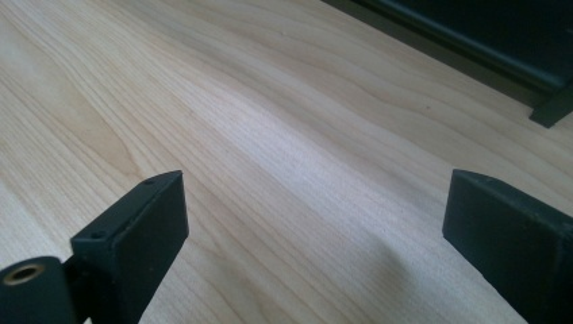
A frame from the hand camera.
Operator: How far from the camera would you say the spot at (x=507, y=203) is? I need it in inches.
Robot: around 2.7 in
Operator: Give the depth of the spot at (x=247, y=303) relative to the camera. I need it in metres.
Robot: around 0.098 m
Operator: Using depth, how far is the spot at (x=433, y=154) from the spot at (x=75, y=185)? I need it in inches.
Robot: around 5.9 in
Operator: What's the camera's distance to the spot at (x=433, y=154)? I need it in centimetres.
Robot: around 12.8 cm
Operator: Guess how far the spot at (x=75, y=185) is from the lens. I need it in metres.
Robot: around 0.117 m
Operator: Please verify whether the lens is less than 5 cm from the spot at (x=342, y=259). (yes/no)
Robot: no
